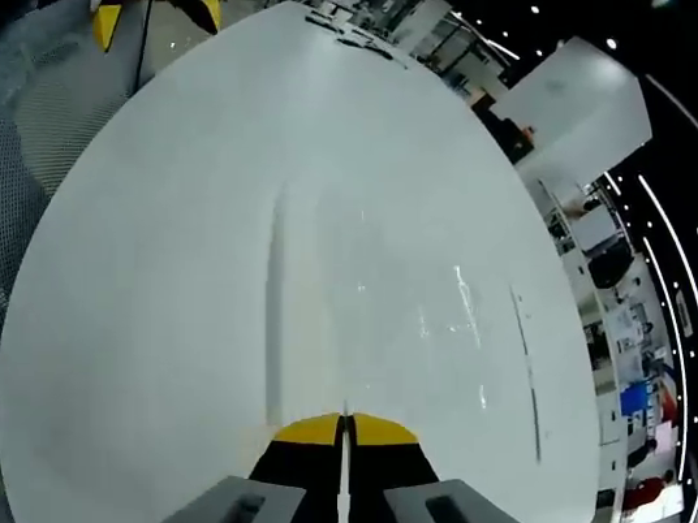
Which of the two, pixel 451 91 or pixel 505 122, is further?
pixel 505 122

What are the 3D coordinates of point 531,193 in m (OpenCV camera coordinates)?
(1.796, -0.704, 2.217)

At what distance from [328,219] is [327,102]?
0.244 m

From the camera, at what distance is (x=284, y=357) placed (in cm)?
16.7

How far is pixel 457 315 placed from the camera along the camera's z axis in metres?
0.285

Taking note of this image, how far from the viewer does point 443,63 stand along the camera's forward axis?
4597mm

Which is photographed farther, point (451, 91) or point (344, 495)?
point (451, 91)

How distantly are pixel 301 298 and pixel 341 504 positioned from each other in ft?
0.492

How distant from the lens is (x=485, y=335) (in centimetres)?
29.9

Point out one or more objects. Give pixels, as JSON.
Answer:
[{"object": "clear plastic zip bag", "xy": [375, 299]}]

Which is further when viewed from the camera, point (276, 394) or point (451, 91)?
point (451, 91)

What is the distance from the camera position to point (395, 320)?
0.764ft

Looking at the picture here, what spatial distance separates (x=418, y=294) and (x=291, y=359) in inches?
5.81

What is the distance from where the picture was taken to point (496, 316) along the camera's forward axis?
33.4 centimetres

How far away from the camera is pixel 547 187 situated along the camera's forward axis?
205.0 centimetres

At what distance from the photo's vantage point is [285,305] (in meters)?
0.186

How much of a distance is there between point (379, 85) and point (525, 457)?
0.782m

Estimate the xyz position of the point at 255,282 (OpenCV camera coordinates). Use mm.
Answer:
(-64, 14, 182)
